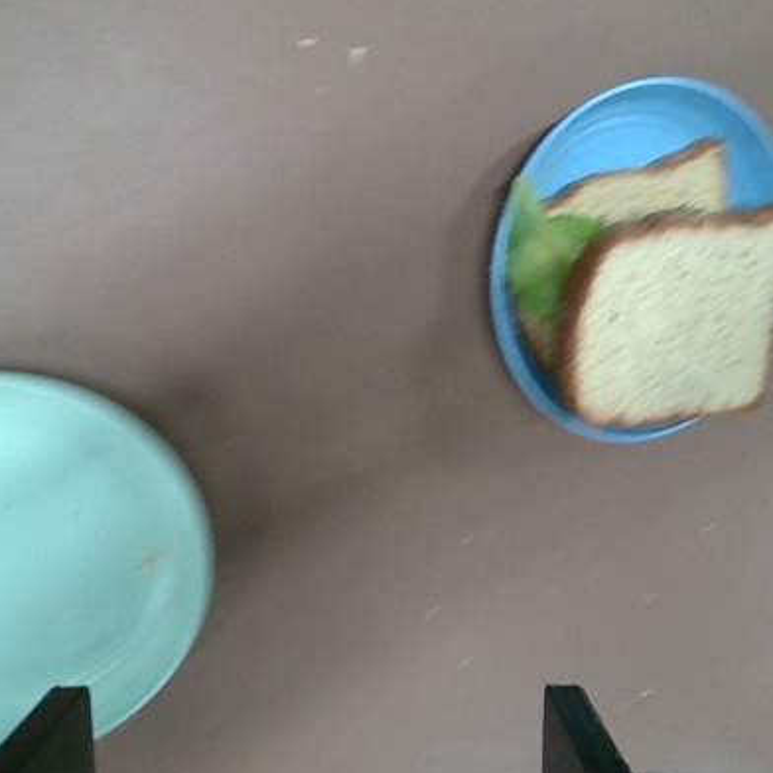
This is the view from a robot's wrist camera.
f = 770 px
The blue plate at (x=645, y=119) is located 38 cm from the end effector's fingertips.
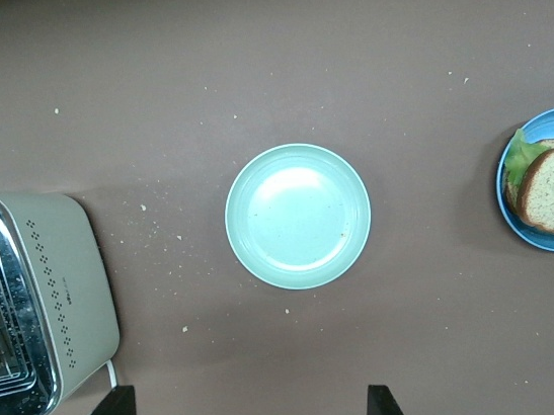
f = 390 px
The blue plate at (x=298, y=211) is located 40 cm from the end effector's fingertips.
